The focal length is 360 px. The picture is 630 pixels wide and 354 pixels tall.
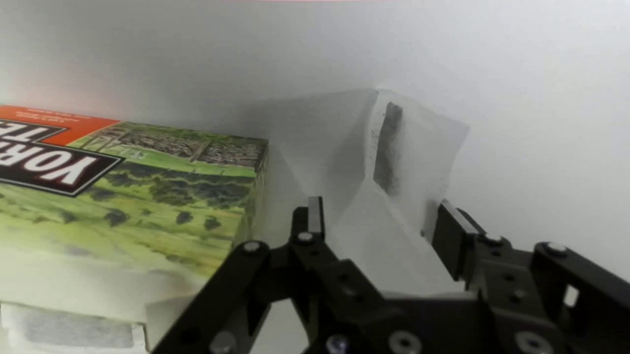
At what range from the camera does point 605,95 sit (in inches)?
8.99

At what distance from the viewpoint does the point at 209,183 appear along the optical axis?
0.537 ft

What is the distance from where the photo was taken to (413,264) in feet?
0.935

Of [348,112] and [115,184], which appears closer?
[115,184]

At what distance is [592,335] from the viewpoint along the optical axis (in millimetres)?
108

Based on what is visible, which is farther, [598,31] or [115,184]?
[598,31]

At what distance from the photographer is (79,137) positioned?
7.32 inches

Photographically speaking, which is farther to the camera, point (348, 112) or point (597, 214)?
point (597, 214)

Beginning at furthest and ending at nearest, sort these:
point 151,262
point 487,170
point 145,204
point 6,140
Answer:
point 487,170 → point 6,140 → point 145,204 → point 151,262

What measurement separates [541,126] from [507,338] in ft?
0.667

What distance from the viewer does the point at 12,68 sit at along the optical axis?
214mm

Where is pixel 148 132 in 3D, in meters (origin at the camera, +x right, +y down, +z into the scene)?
(-0.097, -0.026, 0.207)

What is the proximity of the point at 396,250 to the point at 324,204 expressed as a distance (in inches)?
2.78

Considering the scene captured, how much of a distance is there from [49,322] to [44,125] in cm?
11.2

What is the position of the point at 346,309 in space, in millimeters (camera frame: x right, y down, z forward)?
(7, 32, 88)

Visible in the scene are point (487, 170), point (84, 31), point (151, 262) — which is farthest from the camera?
point (487, 170)

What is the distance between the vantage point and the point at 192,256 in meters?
0.117

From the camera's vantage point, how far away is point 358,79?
8.69 inches

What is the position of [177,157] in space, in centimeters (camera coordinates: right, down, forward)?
(-7.0, -1.1, 18.3)

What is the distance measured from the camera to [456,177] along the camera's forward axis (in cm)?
25.2

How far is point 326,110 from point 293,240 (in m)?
0.122

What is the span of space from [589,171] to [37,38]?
361 mm

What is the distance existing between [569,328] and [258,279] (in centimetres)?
10.3
